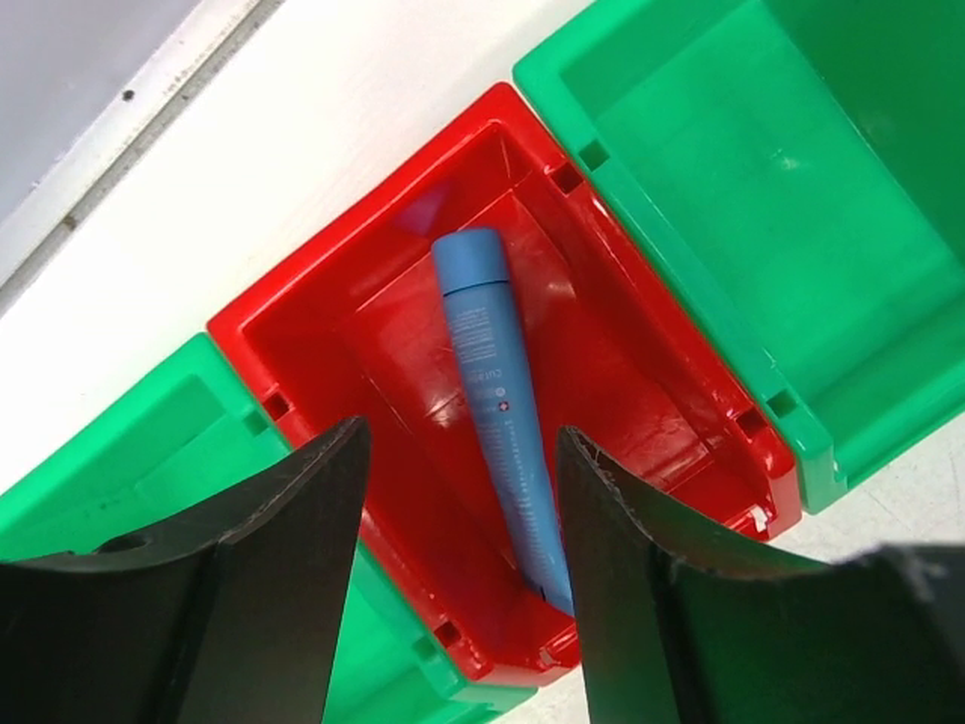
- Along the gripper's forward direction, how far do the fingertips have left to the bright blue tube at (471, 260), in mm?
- The bright blue tube at (471, 260) is 91 millimeters ahead.
